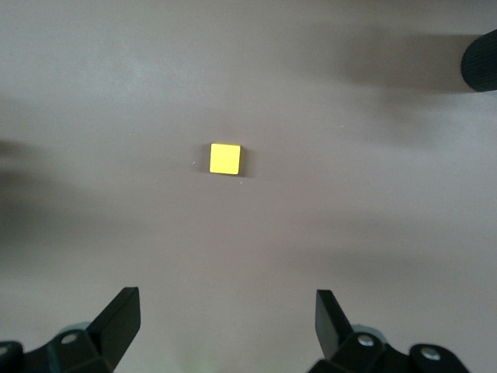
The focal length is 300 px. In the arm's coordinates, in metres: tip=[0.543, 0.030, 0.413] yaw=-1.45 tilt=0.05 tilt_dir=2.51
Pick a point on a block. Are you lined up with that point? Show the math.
Block: pixel (225, 155)
Spot straight below the gripper: (250, 185)
Gap right in the image ≈ -0.041 m
Gap up in the image ≈ 0.061 m
Image right, in the arm's axes = (cos(yaw), sin(yaw)) = (cos(-1.45), sin(-1.45)) = (0.121, -0.993)
Image up, in the arm's axes = (-sin(yaw), cos(yaw)) = (0.993, 0.121)
Move = gap right · image right + gap up · image up = -0.041 · (0.121, -0.993) + 0.061 · (0.993, 0.121) = (0.056, 0.048) m
Target = tip + move = (0.543, 0.030) + (0.056, 0.048) = (0.599, 0.078) m
Distance to move = √(0.056² + 0.048²) = 0.074 m
Lined up (within 0.02 m)? 0.074 ≥ 0.02, so no
